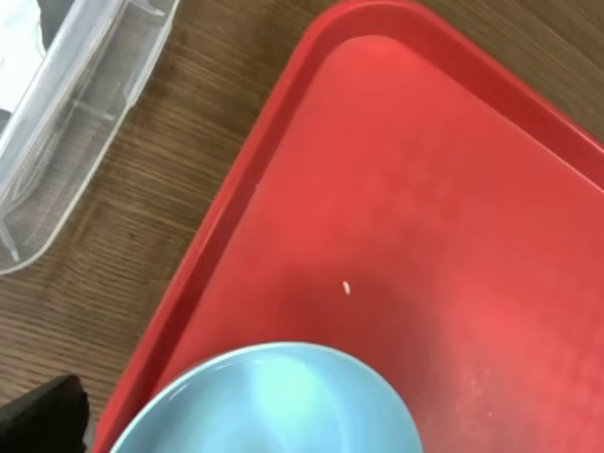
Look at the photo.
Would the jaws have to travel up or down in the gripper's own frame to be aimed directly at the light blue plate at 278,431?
down
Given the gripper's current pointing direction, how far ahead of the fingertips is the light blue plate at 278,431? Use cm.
~9.6 cm
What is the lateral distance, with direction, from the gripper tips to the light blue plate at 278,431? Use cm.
3.4 cm to the left
